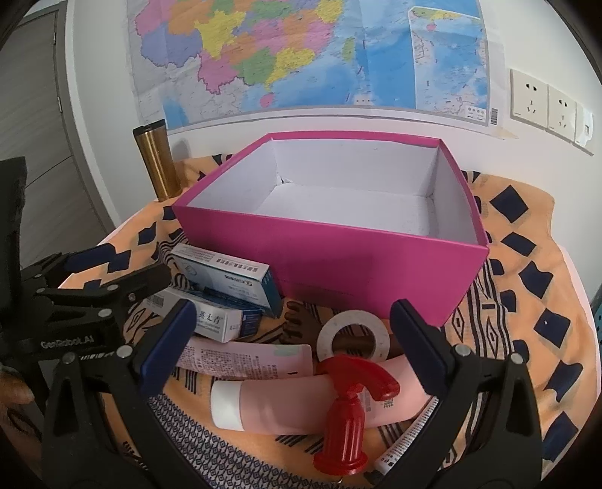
Would you say the point at 413,113 lies more than 0.15 meters from where the camera is? (yes/no)
Answer:
yes
The point at 166,193 and the point at 283,98: which of them is farther from the lens? Reply in plain English.
Answer:
The point at 166,193 is further.
For this image, determine the depth of the point at 307,161. Reply in plain English.
Answer:
Maybe 0.389 meters.
What distance separates the point at 164,234 from the camera? Reply in plain English.
Answer:
Somewhere near 0.367 meters.
I want to know how far the point at 413,113 is from the point at 307,161. Reply in plain English.
Answer:
Looks like 0.204 meters.
Report the depth value at the point at 315,100. Reply in plain English.
Answer:
I'd estimate 0.359 meters.
How far away does the point at 430,406 sit from the point where this was shot? Reply in plain English.
Answer:
The camera is 0.116 meters from the point at 430,406.
If you measured straight from the point at 430,406 to the point at 166,193 with a ruler, what would you get? Reply in plain English.
Answer:
Somewhere around 0.607 meters.
